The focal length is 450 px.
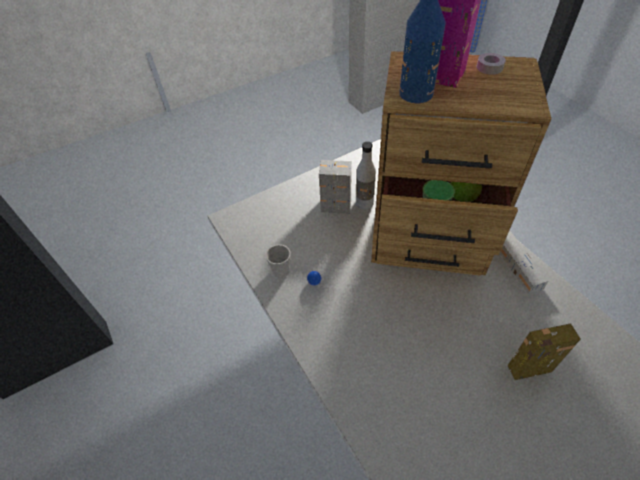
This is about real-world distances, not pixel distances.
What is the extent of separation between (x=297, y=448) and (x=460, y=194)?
118.1cm

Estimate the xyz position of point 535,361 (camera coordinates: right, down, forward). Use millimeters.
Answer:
(467, 263, 966)

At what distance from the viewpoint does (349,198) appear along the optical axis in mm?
1343

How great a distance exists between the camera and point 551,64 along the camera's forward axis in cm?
224.9

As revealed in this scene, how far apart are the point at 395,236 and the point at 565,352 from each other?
0.441 meters

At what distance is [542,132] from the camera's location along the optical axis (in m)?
0.860

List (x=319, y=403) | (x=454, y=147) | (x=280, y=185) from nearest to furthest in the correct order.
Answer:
(x=454, y=147) → (x=280, y=185) → (x=319, y=403)

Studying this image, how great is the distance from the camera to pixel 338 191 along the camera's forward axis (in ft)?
4.348

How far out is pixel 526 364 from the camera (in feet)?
3.183

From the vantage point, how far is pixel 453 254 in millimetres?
1165

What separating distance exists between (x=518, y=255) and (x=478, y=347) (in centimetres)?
29.5

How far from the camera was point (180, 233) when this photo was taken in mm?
2450

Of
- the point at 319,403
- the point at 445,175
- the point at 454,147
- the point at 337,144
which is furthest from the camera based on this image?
the point at 337,144

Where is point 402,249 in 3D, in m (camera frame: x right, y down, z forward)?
(0.219, 0.025, 1.186)

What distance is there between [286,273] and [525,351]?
623mm

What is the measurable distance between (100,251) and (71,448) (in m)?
1.011

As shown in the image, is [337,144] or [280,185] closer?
[280,185]

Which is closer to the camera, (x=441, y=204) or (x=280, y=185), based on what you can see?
(x=441, y=204)

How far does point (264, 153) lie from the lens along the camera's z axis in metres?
2.854

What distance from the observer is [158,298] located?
218.5 centimetres

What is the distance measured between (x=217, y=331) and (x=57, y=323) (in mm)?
643

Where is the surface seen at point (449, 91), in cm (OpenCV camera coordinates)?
(26.3, -30.2, 90.7)

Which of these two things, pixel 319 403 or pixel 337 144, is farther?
pixel 337 144
